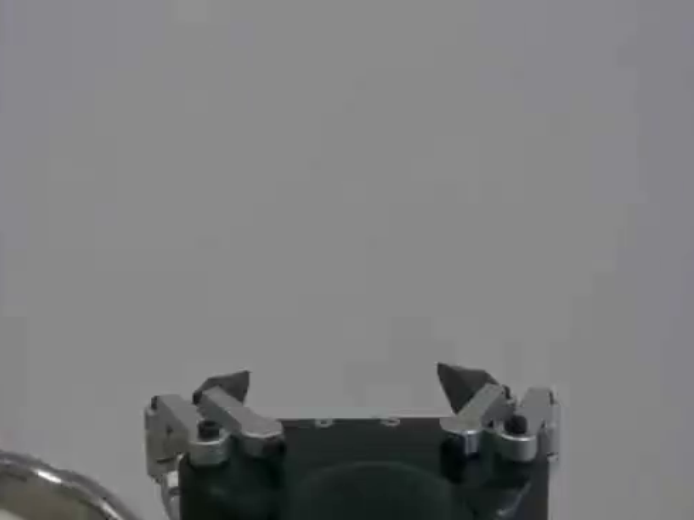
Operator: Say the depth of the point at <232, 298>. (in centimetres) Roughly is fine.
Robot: About 60 cm
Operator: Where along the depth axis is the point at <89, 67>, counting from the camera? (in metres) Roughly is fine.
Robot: About 0.79 m
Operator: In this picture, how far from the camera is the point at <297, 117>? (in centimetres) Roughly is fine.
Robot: About 63 cm
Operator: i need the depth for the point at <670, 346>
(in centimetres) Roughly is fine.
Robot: About 44 cm
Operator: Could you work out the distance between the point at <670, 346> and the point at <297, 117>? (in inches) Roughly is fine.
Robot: About 20 in
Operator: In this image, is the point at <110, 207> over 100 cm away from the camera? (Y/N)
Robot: N
